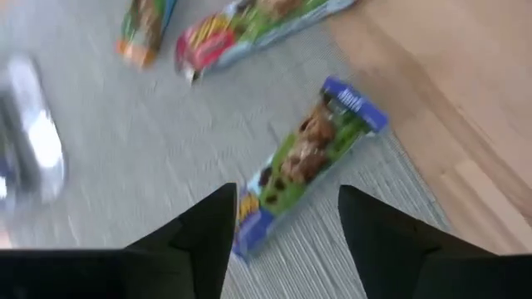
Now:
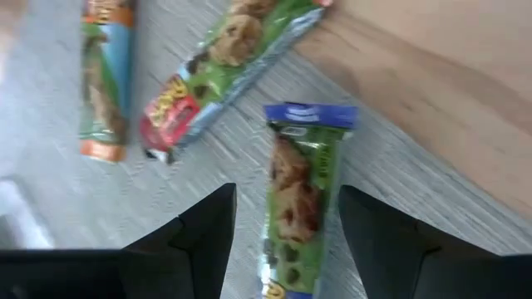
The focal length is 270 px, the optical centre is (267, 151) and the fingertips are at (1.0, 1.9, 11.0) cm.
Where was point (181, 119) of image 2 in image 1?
[216, 48]
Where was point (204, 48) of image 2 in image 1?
out of view
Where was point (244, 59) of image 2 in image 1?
[285, 15]
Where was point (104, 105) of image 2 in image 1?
[150, 13]
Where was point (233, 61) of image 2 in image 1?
[276, 15]
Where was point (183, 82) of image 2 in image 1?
[228, 18]
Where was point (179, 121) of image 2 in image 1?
[214, 50]
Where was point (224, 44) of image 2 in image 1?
out of view
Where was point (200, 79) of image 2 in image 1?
[244, 20]
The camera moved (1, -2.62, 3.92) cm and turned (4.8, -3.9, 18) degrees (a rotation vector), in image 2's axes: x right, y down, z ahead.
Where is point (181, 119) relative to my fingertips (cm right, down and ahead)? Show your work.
Same point in image 1: (216, 48)
Lens distortion: small
With the camera's turn undone = (216, 48) rotated by (-4.8, 3.9, -18) degrees = (211, 91)
Parallax in x = 211 - 181 = 30 px
Pixels from centre = 211 - 267 = -56 px
Depth = (focal length * move right - pixels from centre * move ahead) / parallax = (270 * 1 - (-56) * 3.92) / 30 = (270 - (-219.52)) / 30 = 489.52 / 30 = 16.3 cm
Right of the camera = (x - centre x) * depth / focal length = (181 - 267) * 16.3 / 270 = -5.2 cm
Down from the camera = (y - centre y) * depth / focal length = (119 - 151) * 16.3 / 270 = -1.9 cm
From the fingertips = (right, down, depth) - fingertips = (-5.2, -1.9, 16.3) - (1.0, 1.9, 11.0) = (-6.2, -3.8, 5.3) cm
Would the fingertips close on that exact spot? no
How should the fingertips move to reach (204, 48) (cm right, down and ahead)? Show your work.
Same point in image 1: out of view, so can't triangulate
Depth ~ 15.3 cm
Right of the camera = (x - centre x) * depth / focal length = (204 - 267) * 15.3 / 270 = -3.6 cm
Down from the camera = (y - centre y) * depth / focal length = (48 - 151) * 15.3 / 270 = -5.8 cm
From the fingertips = (right, down, depth) - fingertips = (-3.6, -5.8, 15.3) - (1.0, 1.9, 11.0) = (-4.6, -7.7, 4.3) cm
Would the fingertips close on that exact spot? no
